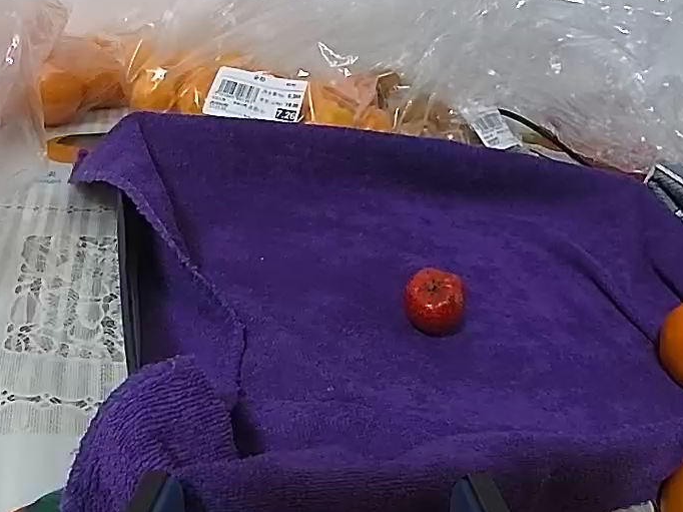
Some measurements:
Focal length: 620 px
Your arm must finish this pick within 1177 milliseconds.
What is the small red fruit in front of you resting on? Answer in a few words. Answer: A purple towel
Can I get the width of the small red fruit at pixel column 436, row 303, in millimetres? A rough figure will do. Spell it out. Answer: Twenty-four millimetres
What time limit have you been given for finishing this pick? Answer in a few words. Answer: 1177 milliseconds
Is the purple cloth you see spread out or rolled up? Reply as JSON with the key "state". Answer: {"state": "spread out"}
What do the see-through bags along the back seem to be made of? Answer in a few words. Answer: Clear plastic
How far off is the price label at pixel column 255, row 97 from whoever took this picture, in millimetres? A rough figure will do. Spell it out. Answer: Three hundred fifty millimetres
